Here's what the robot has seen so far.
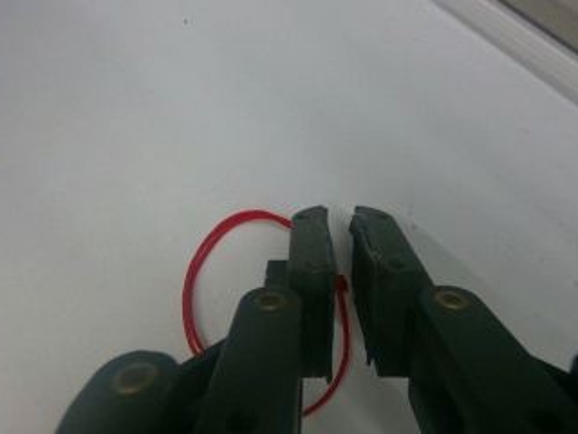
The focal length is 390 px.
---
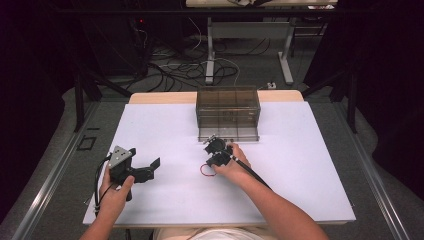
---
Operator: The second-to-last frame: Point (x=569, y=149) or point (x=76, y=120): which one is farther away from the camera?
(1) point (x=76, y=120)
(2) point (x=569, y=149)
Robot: 1
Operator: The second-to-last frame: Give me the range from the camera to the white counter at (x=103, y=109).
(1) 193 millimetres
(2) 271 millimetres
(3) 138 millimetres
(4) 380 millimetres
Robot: 3
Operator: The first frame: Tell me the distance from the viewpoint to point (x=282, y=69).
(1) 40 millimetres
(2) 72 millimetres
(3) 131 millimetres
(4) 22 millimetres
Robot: 3
